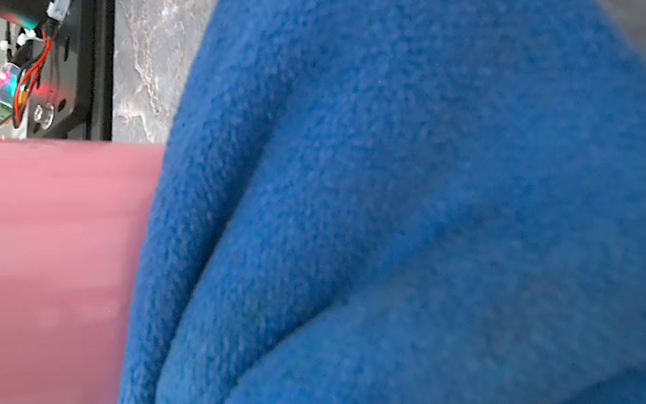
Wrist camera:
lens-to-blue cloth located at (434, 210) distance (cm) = 7.2
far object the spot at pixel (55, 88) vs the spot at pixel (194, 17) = spot at pixel (55, 88)
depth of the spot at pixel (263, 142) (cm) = 7.9
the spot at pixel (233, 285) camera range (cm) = 7.6
